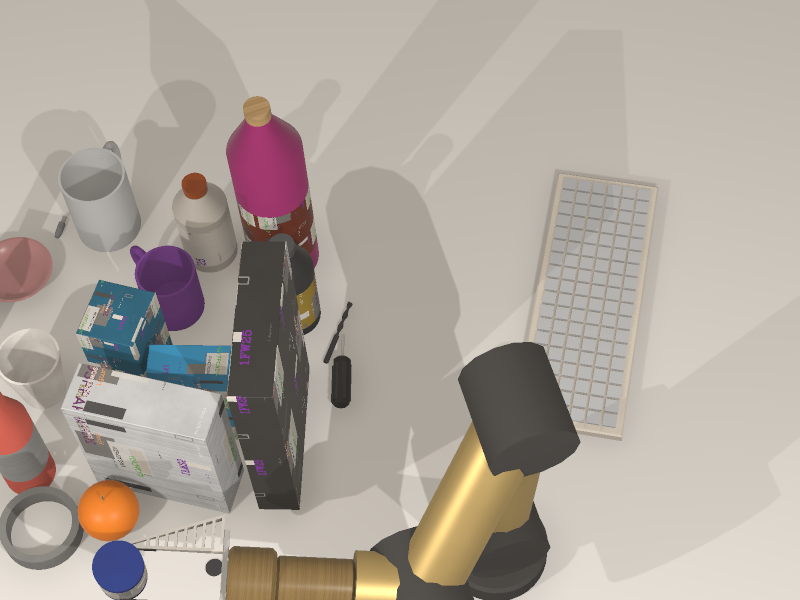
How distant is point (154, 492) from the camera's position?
1.85m

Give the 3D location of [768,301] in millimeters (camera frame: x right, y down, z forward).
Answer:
(454, 2, 1964)

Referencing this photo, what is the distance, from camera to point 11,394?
6.357 ft

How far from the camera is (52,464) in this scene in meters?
1.87

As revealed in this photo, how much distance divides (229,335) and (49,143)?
1.287 feet

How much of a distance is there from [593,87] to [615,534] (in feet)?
2.09

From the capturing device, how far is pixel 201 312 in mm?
1980

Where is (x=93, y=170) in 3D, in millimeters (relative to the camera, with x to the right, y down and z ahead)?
(-387, -164, 2013)

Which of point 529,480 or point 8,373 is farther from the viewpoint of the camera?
point 8,373

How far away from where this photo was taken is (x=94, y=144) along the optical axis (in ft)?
6.96

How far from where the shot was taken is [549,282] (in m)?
1.97

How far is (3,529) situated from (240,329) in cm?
41.6

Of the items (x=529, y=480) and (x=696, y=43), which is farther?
(x=696, y=43)

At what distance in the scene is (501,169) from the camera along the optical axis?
207.7 cm

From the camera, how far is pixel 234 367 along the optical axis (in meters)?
1.61

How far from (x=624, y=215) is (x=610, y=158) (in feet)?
0.33

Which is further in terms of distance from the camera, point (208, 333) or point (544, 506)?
point (208, 333)
